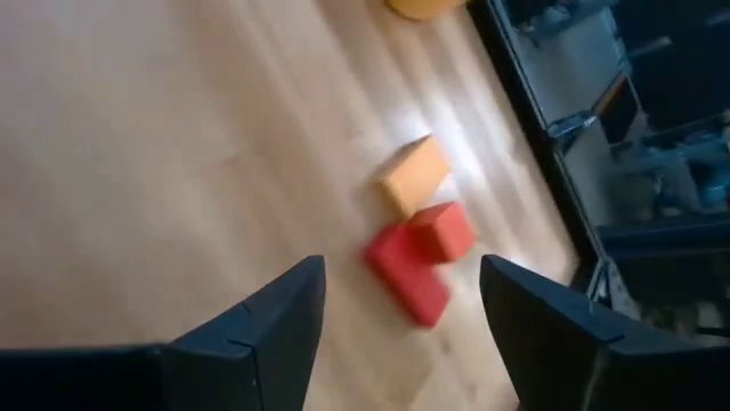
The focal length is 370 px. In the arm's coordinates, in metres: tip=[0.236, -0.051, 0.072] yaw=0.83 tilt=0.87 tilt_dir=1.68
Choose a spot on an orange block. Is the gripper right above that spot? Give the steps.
Orange block: at (413, 176)
Spot straight below the gripper: (280, 281)
Error right in the image ~ 0.078 m
Error up in the image ~ 0.066 m
Image right, in the arm's axes = (cos(yaw), sin(yaw)) = (cos(0.83), sin(0.83)) = (0.675, 0.738)
Image up, in the arm's axes = (-sin(yaw), cos(yaw)) = (-0.738, 0.675)
Move = error right * image right + error up * image up = 0.078 * (0.675, 0.738) + 0.066 * (-0.738, 0.675) = (0.004, 0.102) m
Target = tip + move = (0.236, -0.051) + (0.004, 0.102) = (0.240, 0.051) m
Distance to move = sqrt(0.004**2 + 0.102**2) = 0.102 m
Lined up (within 0.02 m)? 0.102 >= 0.02, so no
